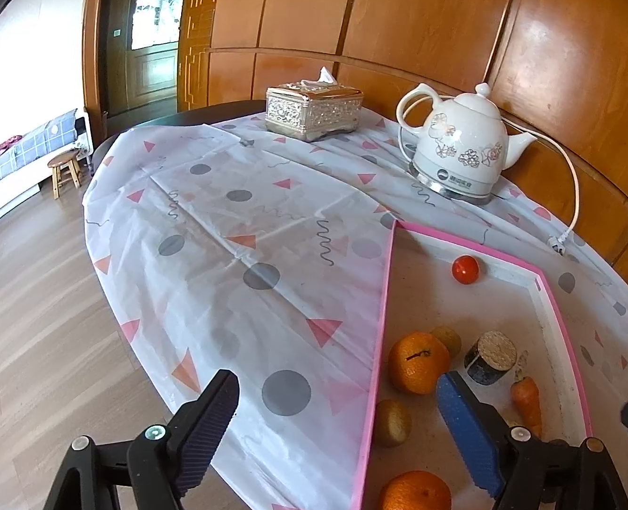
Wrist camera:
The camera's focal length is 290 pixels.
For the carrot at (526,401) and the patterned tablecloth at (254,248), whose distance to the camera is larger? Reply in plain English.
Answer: Ranking the carrot at (526,401) and the patterned tablecloth at (254,248) by depth, the farther comes out as the patterned tablecloth.
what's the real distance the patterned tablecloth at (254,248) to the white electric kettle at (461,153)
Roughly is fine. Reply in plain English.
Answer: Taking depth into account, the patterned tablecloth at (254,248) and the white electric kettle at (461,153) are 0.32 m apart.
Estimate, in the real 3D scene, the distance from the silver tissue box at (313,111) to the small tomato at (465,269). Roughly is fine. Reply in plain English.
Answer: Measured in 3D, the distance from the silver tissue box at (313,111) to the small tomato at (465,269) is 0.38 m.
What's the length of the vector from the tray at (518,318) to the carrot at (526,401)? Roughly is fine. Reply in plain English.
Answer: The estimated distance from the carrot at (526,401) to the tray at (518,318) is 0.10 m.
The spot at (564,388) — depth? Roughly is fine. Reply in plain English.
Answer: In camera coordinates, the spot at (564,388) has a depth of 0.16 m.
